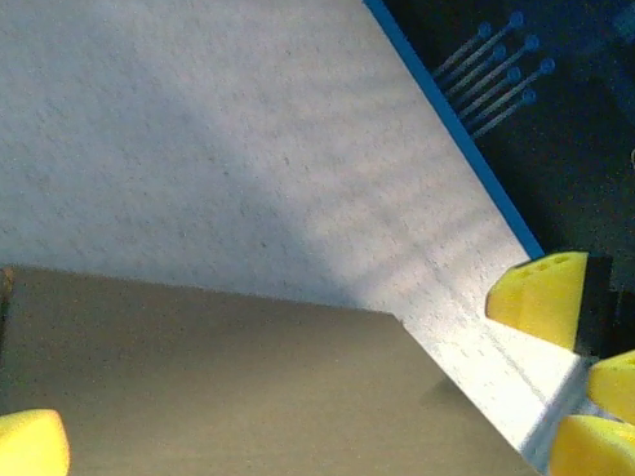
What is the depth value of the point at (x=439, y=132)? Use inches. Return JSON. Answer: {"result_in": 27.2}
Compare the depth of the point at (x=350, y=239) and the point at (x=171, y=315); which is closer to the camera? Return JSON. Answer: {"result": "point at (x=171, y=315)"}
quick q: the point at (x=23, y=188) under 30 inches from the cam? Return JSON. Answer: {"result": true}
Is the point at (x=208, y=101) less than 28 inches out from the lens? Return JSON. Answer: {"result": true}
